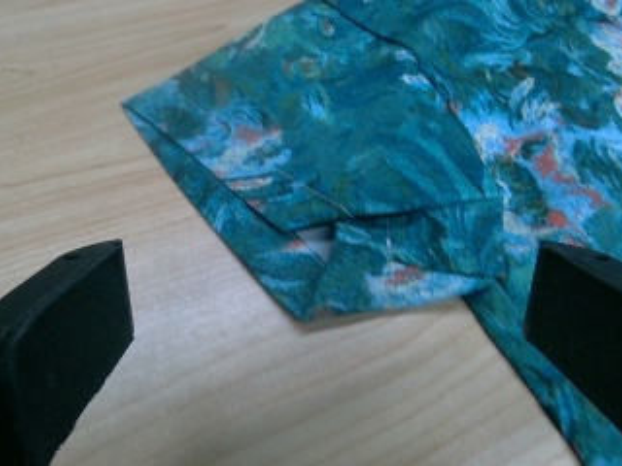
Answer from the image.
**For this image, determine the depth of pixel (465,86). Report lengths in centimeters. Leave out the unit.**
19.5

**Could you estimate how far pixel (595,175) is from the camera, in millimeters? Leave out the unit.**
174

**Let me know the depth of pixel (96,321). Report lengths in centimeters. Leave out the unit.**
7.4

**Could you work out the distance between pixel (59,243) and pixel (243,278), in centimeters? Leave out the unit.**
6.6

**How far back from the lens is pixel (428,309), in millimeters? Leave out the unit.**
143

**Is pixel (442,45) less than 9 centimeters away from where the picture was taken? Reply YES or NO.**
NO

